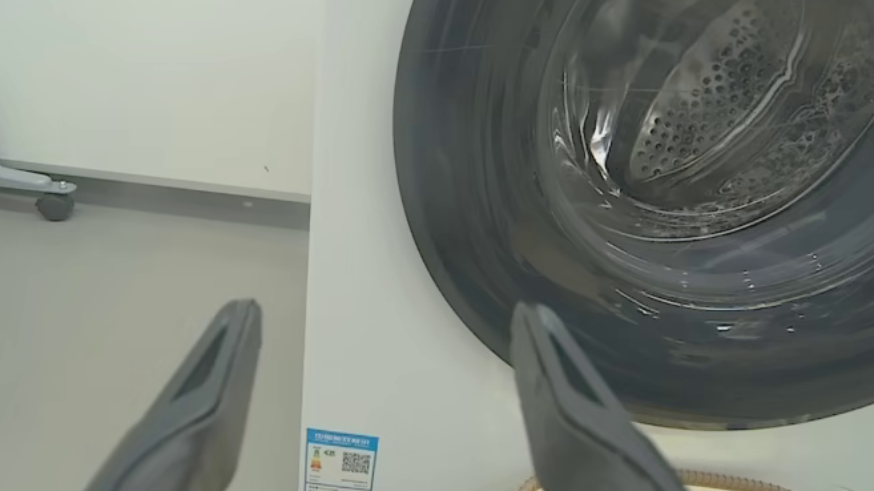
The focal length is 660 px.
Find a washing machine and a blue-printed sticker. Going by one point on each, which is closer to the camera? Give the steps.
Washing machine: pixel (784, 17), depth ≈ 43.5 cm
Blue-printed sticker: pixel (339, 463), depth ≈ 57.8 cm
Compare the depths: 43.5 < 57.8
Answer: washing machine
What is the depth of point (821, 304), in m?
0.46
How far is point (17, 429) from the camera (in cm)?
69.8
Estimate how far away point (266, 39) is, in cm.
97.0
